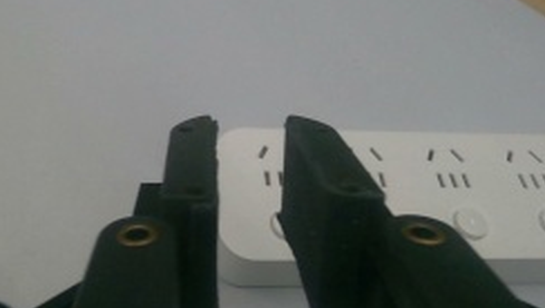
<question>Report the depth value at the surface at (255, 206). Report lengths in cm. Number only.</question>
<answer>20.9</answer>
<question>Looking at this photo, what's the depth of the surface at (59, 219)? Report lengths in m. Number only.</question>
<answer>0.218</answer>
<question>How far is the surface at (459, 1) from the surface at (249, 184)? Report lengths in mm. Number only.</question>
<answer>251</answer>
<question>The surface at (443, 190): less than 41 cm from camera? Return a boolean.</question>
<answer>true</answer>
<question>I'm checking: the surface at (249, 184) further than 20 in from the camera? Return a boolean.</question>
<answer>false</answer>
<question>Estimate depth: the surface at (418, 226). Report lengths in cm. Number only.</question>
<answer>8.0</answer>
